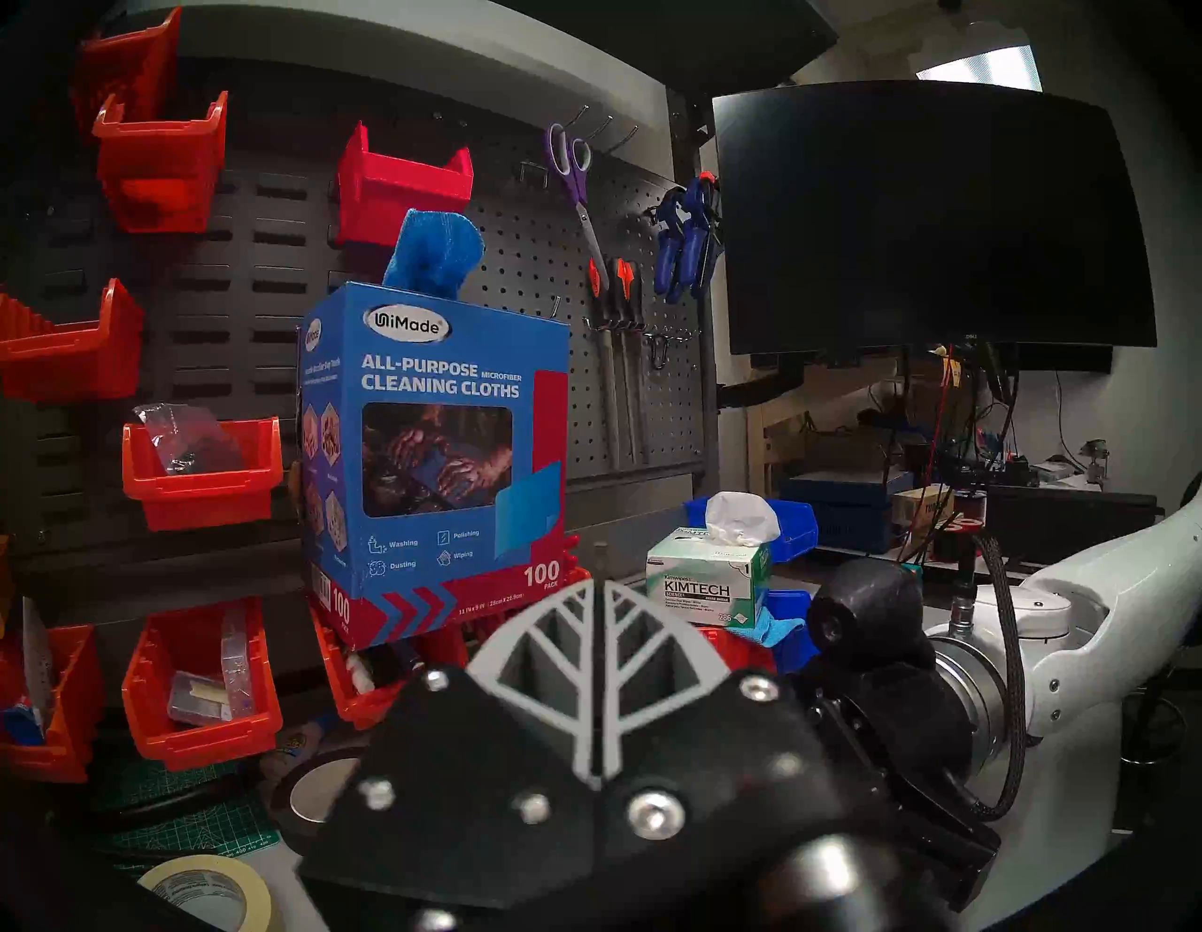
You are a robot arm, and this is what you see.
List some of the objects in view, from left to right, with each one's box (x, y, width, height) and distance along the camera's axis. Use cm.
red plastic bin: [122, 417, 161, 114], 26.9 cm
clear plastic bag: [133, 403, 112, 72], 28.6 cm
Kimtech wipes box: [298, 283, 272, 366], 30.7 cm
red plastic bin: [309, 598, 160, 132], 36.1 cm
red plastic bin: [337, 122, 136, 125], 35.6 cm
purple handled scissors: [544, 123, 65, 167], 52.2 cm
Kimtech wipes box: [646, 528, 125, 102], 48.0 cm
blue plastic bin: [684, 497, 134, 67], 67.2 cm
red plastic bin: [698, 626, 78, 46], 46.0 cm
black computer monitor: [714, 80, 442, 273], 52.0 cm
blue plastic bin: [765, 590, 53, 84], 44.7 cm

